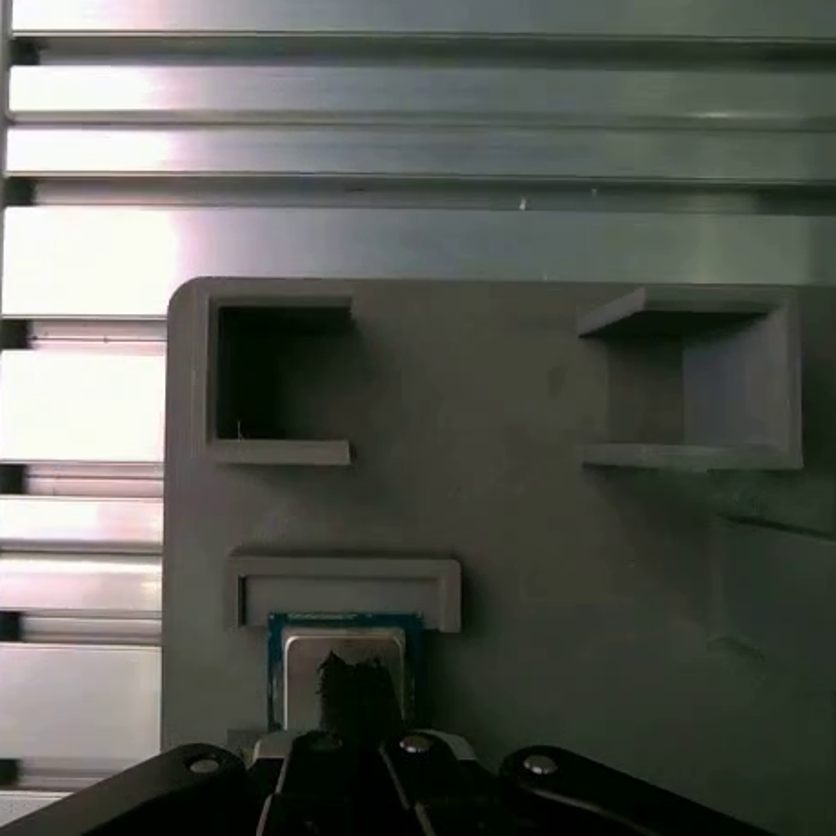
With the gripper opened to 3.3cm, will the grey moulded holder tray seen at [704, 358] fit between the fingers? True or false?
false
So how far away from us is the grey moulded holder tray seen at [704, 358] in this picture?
17.6cm
